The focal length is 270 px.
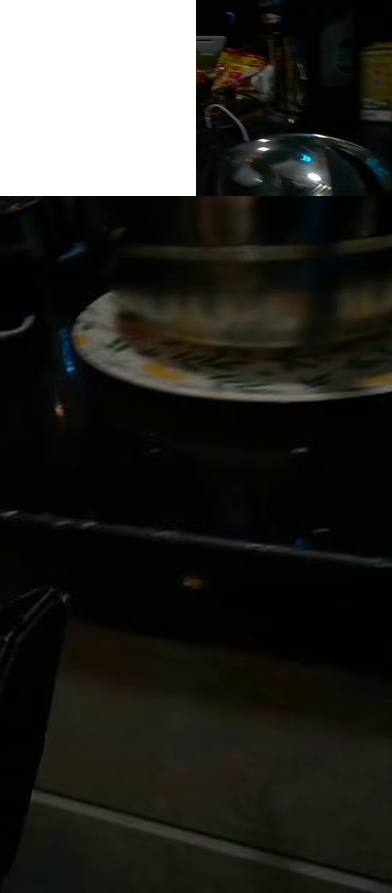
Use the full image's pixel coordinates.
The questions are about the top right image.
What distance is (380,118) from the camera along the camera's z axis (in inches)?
21.57

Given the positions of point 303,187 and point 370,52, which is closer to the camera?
point 303,187

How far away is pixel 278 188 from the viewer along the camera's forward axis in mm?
257

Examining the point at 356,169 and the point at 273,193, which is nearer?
the point at 356,169

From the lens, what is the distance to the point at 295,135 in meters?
0.315

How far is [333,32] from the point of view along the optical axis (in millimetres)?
489

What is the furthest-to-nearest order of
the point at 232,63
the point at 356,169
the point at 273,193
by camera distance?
1. the point at 232,63
2. the point at 273,193
3. the point at 356,169

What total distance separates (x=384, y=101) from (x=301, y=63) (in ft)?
0.573

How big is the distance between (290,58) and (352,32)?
118mm

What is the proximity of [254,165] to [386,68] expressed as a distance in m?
0.340

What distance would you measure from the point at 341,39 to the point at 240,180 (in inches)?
12.77

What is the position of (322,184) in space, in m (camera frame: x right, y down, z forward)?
(0.026, 0.079, 0.252)

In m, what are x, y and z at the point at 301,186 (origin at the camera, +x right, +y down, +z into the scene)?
(0.007, 0.084, 0.260)

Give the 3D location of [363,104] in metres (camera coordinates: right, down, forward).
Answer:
(0.131, 0.014, 0.554)

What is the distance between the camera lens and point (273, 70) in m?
0.537

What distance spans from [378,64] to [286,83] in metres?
0.167

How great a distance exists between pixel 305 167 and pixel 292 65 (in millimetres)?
249

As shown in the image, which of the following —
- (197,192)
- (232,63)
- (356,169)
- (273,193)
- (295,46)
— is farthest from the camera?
(232,63)

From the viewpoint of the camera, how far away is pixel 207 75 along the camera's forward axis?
105.5 cm

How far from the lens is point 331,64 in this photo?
0.499 m

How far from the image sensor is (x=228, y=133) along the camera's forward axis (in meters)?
0.474

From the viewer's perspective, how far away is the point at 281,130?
1.565 feet

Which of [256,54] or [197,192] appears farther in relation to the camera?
[256,54]
